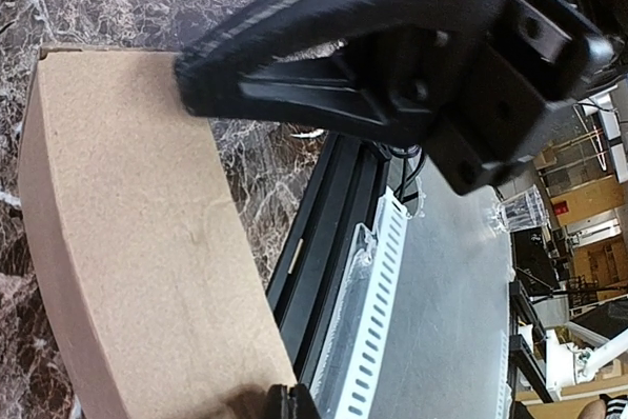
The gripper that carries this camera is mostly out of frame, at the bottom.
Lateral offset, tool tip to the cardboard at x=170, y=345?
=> 3.0 centimeters left
